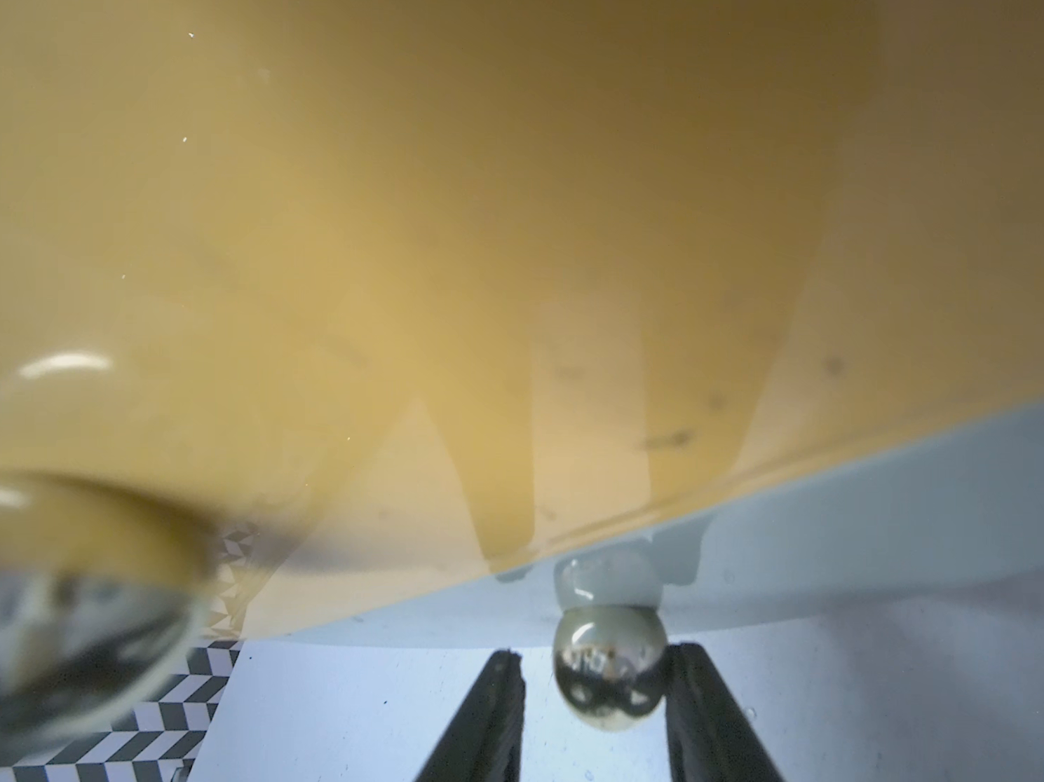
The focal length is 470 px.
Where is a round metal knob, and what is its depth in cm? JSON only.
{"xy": [601, 691], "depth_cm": 8.0}
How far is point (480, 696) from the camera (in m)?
0.076
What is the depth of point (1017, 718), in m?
0.088
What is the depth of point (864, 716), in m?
0.103
